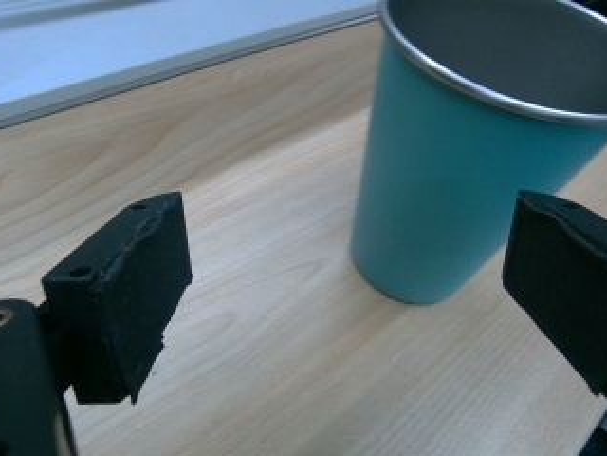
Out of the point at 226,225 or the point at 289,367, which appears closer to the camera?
the point at 289,367

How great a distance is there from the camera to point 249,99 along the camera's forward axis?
10.91 inches

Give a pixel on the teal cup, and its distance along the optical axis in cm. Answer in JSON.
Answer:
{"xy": [477, 160], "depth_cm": 12.0}

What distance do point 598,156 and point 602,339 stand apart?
280 mm

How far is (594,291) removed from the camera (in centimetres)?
7.1

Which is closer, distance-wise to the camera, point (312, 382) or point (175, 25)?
point (312, 382)

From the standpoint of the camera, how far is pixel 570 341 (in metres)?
0.078

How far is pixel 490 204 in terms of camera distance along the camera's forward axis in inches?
5.20

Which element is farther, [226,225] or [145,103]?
[145,103]

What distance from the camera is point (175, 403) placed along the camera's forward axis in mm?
154

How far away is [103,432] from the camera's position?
14.6cm

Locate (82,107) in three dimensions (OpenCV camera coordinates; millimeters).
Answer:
(-133, -73, 253)

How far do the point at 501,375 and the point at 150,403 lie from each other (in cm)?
14.4

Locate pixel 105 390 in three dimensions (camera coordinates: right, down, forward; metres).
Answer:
(-0.034, 0.028, 0.073)

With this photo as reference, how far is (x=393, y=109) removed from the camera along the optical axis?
0.132 m

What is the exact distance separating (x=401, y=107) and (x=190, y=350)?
122 mm

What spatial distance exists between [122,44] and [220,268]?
0.614 feet

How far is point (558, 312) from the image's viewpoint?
0.081 m
